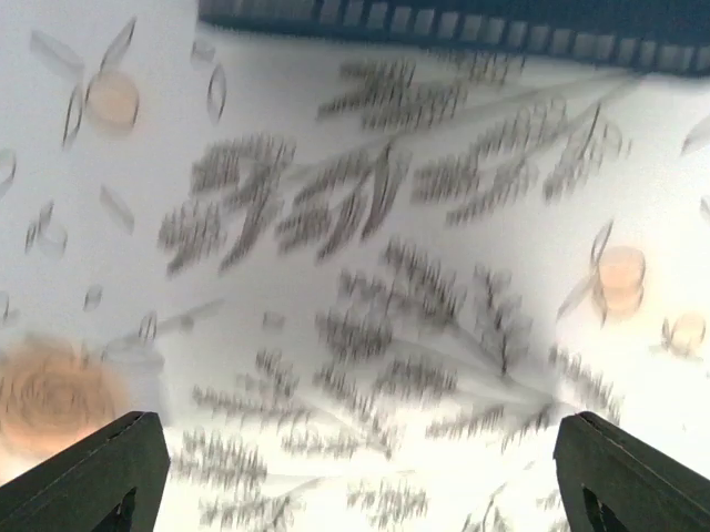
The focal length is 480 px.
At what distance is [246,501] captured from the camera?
0.11m

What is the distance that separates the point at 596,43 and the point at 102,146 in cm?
8.8

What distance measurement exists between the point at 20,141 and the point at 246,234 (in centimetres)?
4.4

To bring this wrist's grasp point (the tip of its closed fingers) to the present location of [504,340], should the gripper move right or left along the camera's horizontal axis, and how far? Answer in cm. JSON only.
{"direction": "right", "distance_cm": 2.9}

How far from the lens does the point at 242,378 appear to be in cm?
10.0

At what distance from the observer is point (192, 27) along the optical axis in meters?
0.08

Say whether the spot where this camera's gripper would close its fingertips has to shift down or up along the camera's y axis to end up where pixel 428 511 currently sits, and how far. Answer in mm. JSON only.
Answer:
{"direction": "down", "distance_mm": 22}

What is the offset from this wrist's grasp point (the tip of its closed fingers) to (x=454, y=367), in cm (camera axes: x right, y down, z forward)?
(1.9, -1.3, 0.4)

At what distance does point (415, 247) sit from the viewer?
0.09 m

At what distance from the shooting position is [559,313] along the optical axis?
9.5cm

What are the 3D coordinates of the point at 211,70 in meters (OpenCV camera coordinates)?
(-0.025, -0.034, 0.082)

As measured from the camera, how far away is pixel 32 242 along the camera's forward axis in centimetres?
9.1

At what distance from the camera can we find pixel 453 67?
0.269ft

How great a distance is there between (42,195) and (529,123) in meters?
0.09

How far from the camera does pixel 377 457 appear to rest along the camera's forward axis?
4.16 inches

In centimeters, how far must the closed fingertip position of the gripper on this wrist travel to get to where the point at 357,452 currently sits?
1.2

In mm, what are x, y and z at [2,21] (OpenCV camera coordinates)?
(-59, -41, 80)

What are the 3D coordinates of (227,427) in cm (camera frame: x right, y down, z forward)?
(-2.7, 3.5, 10.3)

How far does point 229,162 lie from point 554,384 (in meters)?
0.08

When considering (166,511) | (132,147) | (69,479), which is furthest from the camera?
(166,511)

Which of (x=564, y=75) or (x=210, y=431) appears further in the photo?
(x=210, y=431)

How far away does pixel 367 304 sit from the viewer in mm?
95

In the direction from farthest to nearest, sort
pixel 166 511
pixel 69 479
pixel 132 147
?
pixel 166 511
pixel 132 147
pixel 69 479

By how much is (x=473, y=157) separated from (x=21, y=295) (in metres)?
0.09

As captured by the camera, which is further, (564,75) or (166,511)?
(166,511)

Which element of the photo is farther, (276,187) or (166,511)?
(166,511)

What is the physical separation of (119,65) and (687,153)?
102mm
